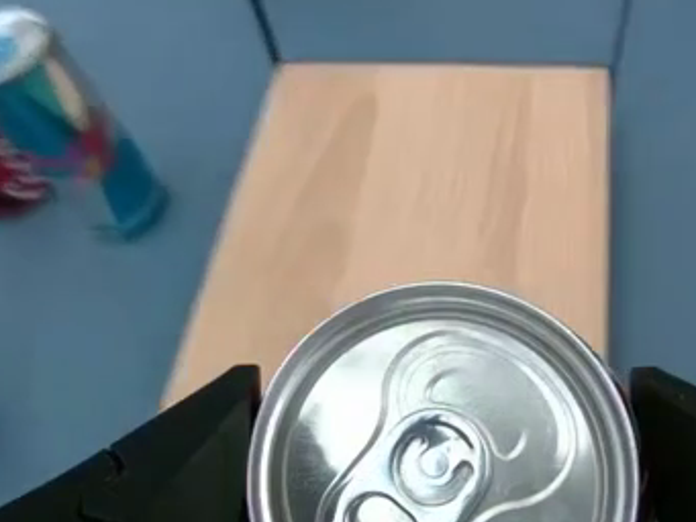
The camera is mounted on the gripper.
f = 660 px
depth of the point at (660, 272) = 0.352 meters
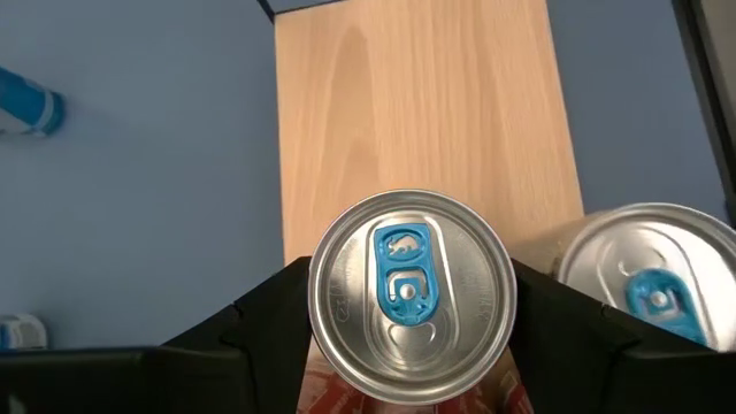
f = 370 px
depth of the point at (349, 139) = 0.265 meters
